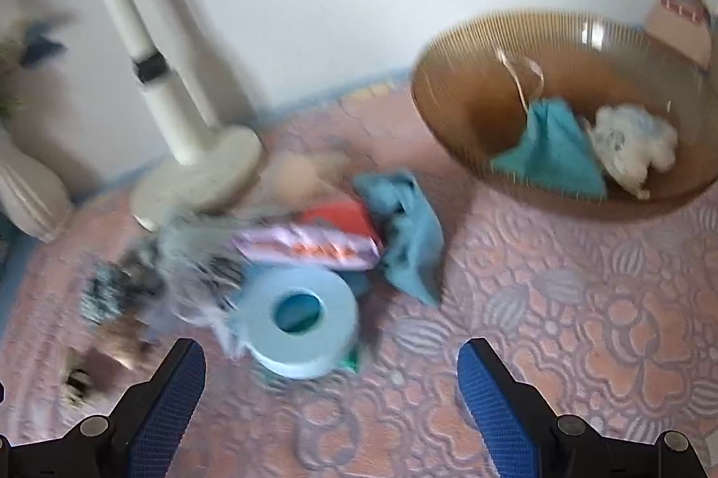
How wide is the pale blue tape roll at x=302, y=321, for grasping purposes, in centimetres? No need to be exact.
7
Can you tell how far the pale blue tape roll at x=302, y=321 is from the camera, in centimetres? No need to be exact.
22
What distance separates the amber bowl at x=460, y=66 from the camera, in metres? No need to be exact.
0.33
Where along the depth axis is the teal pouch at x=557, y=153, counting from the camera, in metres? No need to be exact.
0.26
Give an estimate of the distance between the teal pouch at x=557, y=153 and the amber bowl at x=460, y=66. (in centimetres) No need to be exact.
13
